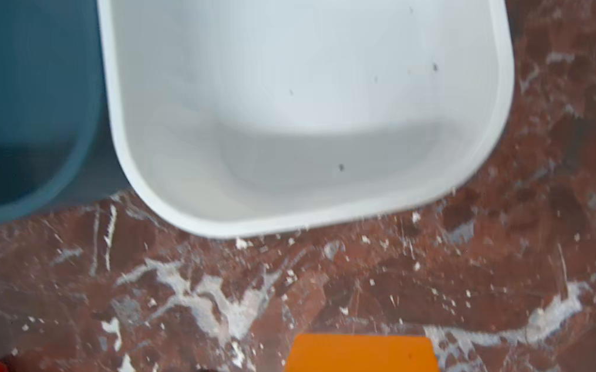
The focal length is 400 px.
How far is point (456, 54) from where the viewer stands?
195 mm

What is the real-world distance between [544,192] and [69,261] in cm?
27.2

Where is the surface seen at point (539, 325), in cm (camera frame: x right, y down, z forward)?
(12.6, 6.8, 18.9)

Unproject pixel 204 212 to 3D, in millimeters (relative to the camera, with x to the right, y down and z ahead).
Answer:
(-37, 11, 173)

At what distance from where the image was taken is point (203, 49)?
23.6 cm

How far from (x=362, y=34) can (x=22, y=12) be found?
0.682 ft

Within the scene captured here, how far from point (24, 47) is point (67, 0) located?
3.7 cm

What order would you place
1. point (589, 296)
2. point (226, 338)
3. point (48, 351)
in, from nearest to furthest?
1. point (589, 296)
2. point (226, 338)
3. point (48, 351)

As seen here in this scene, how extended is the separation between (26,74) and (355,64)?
198 mm

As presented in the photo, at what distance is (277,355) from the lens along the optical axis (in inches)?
8.72

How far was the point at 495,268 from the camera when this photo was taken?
0.644 ft

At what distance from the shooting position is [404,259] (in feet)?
0.68

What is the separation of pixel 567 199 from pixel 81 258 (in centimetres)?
27.5

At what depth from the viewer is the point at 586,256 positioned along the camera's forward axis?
0.19 m

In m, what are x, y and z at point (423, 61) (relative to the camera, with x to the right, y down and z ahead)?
(0.069, -0.063, 0.210)

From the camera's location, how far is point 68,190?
0.19 m

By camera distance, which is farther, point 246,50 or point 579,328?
point 246,50

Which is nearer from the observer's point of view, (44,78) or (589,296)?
(589,296)

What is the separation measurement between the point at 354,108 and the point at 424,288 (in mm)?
100

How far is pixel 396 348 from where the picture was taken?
0.274ft

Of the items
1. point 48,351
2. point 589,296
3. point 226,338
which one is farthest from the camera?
point 48,351

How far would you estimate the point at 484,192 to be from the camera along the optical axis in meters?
0.20
